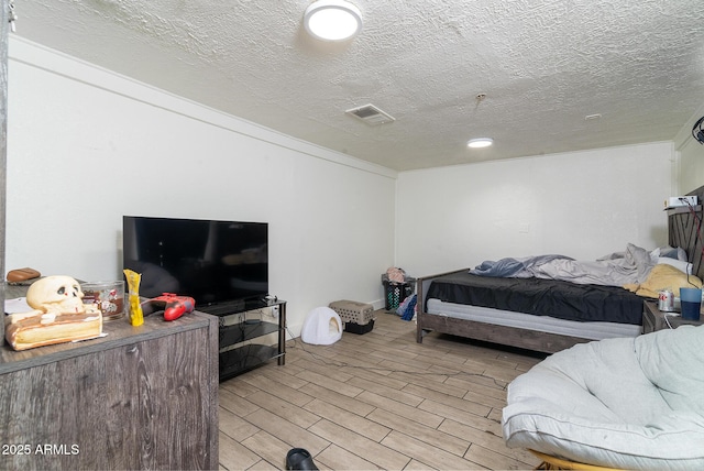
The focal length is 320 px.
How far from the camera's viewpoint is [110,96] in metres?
2.23

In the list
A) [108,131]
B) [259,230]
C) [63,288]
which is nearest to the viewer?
[63,288]

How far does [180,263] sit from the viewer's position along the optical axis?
7.79 ft

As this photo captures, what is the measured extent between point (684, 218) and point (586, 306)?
4.10 feet

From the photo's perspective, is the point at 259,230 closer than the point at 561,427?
No

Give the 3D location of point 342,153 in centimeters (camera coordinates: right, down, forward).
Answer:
(-13, -111, 429)

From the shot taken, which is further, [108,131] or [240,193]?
[240,193]

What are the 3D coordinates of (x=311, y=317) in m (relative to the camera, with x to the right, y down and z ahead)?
(-0.45, 0.92, 3.54)

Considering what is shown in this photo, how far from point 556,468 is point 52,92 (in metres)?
3.24

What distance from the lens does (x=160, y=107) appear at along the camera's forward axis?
2482mm

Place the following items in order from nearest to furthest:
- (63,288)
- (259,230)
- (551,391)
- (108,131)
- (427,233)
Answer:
(63,288), (551,391), (108,131), (259,230), (427,233)

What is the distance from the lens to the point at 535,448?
1036mm

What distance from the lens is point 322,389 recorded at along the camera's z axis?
8.10 ft

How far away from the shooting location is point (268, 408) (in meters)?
2.19

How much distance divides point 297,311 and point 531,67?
3.13 meters

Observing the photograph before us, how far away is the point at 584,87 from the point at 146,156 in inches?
131

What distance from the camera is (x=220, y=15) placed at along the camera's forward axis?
1.62 metres

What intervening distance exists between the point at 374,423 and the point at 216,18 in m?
2.50

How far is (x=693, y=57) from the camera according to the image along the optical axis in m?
1.94

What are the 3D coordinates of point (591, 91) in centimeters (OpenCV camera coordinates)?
(180, -108, 238)

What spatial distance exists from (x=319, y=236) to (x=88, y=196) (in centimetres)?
232

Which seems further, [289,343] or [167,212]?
[289,343]

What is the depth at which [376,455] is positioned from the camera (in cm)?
173
